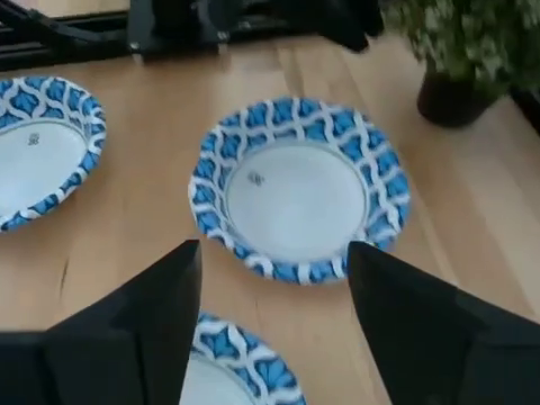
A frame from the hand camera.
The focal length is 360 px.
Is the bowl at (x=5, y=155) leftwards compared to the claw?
yes
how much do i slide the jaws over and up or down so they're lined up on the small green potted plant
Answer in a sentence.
The horizontal and vertical correction to target the small green potted plant is 18.2 cm right and 7.1 cm up.
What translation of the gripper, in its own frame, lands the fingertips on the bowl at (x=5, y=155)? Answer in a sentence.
In the end effector's frame, the offset from the fingertips to the bowl at (x=5, y=155) is 25.7 cm left, 3.3 cm down and 28.6 cm forward.
